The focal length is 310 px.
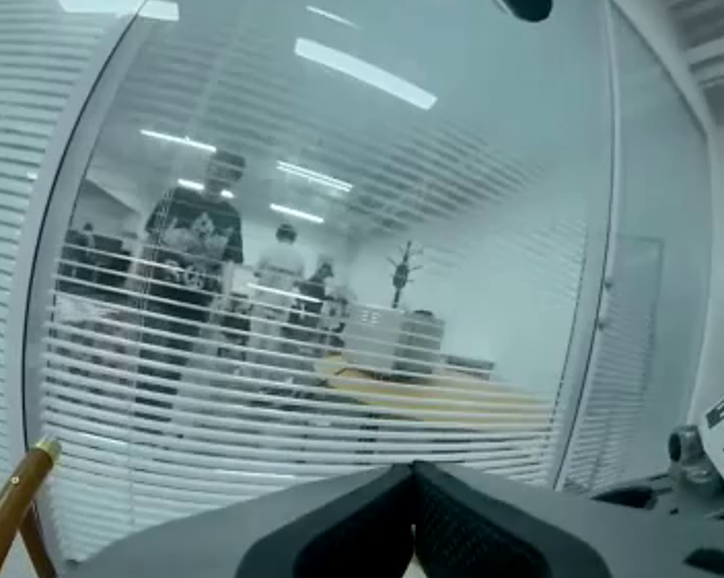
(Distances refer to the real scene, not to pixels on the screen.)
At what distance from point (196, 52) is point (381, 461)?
2.403ft

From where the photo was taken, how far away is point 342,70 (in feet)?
1.51

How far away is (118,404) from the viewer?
379mm

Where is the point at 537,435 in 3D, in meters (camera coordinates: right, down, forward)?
(0.420, 0.353, 0.637)

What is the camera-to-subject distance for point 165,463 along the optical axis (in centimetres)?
40.2

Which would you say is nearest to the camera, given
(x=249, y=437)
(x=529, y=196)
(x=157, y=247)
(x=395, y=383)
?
(x=157, y=247)

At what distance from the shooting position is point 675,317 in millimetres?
825

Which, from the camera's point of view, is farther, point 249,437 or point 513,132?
point 513,132

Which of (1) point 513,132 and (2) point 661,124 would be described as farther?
(2) point 661,124

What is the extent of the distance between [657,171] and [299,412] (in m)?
1.28

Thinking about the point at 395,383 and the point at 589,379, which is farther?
the point at 589,379

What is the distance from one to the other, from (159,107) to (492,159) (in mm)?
567

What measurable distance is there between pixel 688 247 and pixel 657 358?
0.54 m

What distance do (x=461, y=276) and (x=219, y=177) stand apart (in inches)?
16.81

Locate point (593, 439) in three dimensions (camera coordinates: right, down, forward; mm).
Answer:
(621, 406, 658)

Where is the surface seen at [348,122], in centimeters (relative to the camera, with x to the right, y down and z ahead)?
(-2.5, -26.4, 47.0)

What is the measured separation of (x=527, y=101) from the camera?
0.58 meters

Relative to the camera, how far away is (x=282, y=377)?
0.47m

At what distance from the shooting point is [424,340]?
538mm

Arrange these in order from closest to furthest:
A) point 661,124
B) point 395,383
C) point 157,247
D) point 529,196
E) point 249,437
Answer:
1. point 157,247
2. point 249,437
3. point 395,383
4. point 529,196
5. point 661,124

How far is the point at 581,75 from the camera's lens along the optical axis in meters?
0.64

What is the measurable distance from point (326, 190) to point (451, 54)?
0.38 metres

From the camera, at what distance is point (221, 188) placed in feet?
1.38
